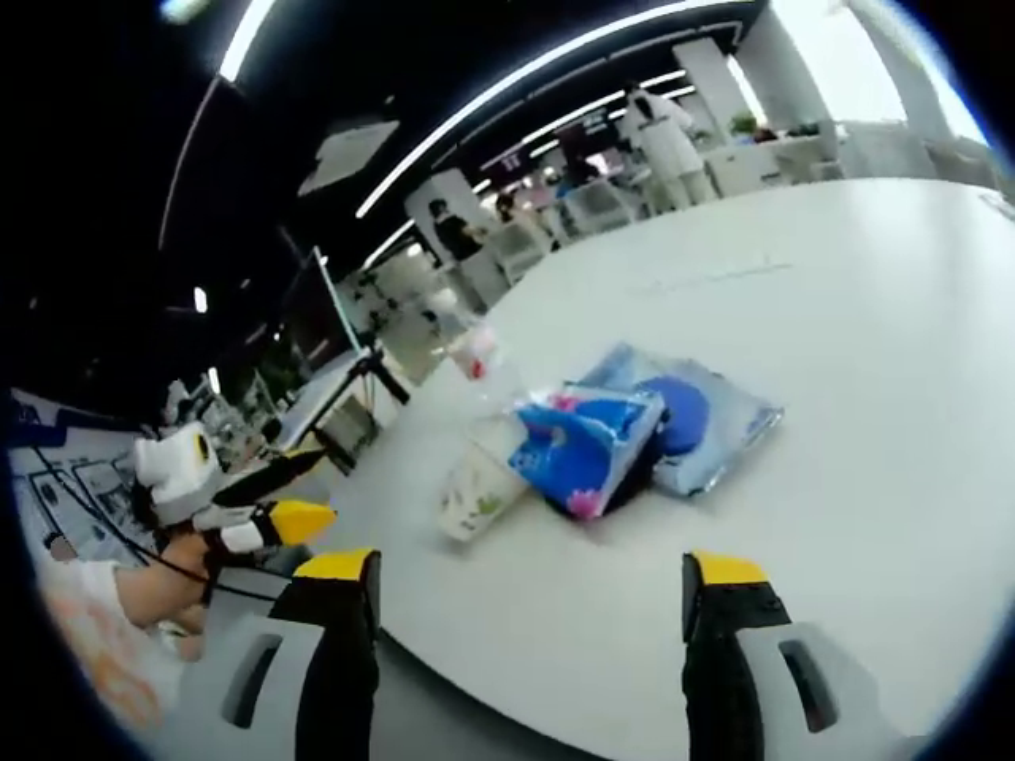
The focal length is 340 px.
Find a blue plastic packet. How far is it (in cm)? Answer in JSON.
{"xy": [590, 435], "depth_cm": 25.7}
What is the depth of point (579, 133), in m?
2.468
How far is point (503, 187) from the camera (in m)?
3.131
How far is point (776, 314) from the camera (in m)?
0.305
